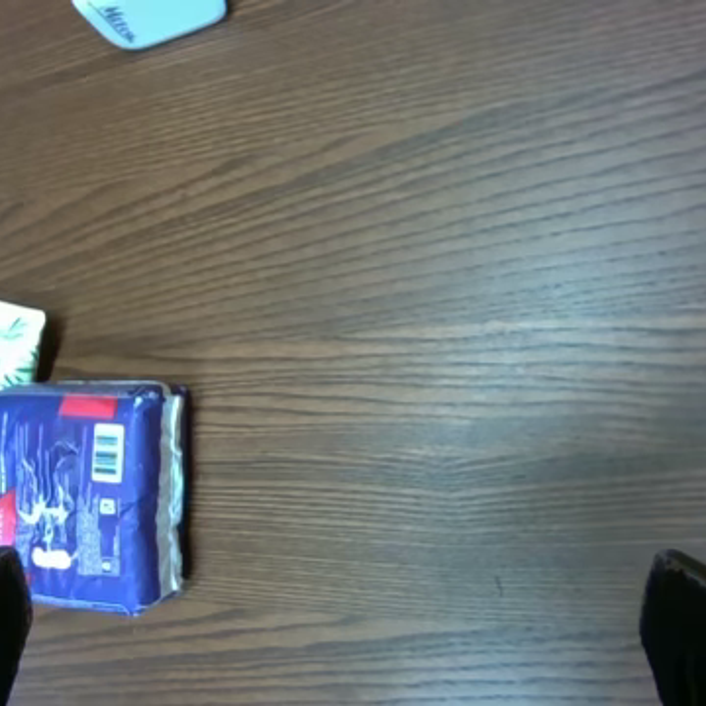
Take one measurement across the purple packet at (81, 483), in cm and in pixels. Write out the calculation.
Actual size ~ 13.1 cm
Opposite edges: (77, 607), (85, 384)
Size in pixels = sqrt((85 - 77)**2 + (607 - 384)**2) = 223 px
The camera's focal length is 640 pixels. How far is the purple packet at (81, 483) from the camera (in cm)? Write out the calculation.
Distance from the camera = focal length * actual size / size in pixels = 640 * 13.1 / 223 = 37.6 cm
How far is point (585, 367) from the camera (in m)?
0.336
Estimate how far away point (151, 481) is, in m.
0.372
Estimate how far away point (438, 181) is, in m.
0.367
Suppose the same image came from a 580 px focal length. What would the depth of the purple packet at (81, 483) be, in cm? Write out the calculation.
Distance from the camera = focal length * actual size / size in pixels = 580 * 13.1 / 223 = 34.1 cm
